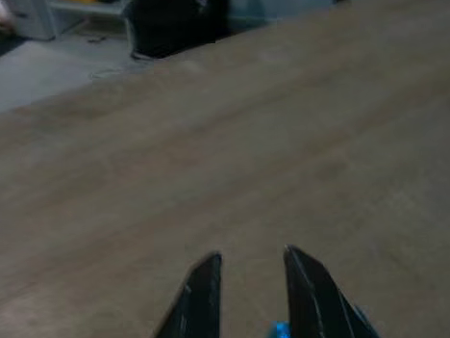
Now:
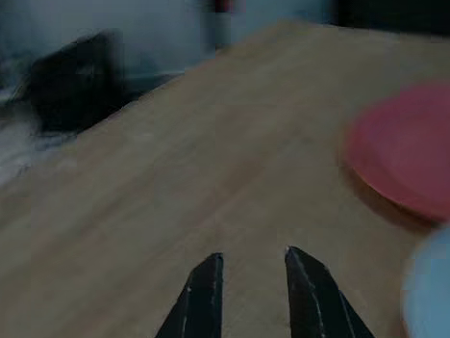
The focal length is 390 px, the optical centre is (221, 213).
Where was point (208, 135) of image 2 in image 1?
[339, 72]
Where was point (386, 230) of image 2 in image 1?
out of view
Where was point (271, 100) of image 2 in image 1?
[415, 52]
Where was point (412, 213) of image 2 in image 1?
out of view
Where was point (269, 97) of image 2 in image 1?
[413, 49]
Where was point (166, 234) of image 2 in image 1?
[283, 154]
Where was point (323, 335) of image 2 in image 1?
on the gripper
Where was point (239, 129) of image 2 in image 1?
[375, 73]
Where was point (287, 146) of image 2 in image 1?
[427, 100]
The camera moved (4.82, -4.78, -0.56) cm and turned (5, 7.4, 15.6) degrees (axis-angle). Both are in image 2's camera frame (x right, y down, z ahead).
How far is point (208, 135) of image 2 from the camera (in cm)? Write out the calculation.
Same point in image 1: (339, 72)
Lens distortion: small
Corrected for the turn = (339, 72) rotated by (-5, -7.4, -15.6) degrees = (249, 94)
Disparity in x = 249 - 208 = 41 px
Pixels from centre = 249 - 221 = 28 px
Depth = (focal length * move right - pixels from centre * move ahead) / disparity = (390 * 4.82 - 28 * (-0.56)) / 41 = (1879.8 - (-15.68)) / 41 = 1895.48 / 41 = 46.2 cm
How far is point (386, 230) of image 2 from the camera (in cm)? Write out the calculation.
Same point in image 1: out of view, so can't triangulate
Depth ~ 31.2 cm
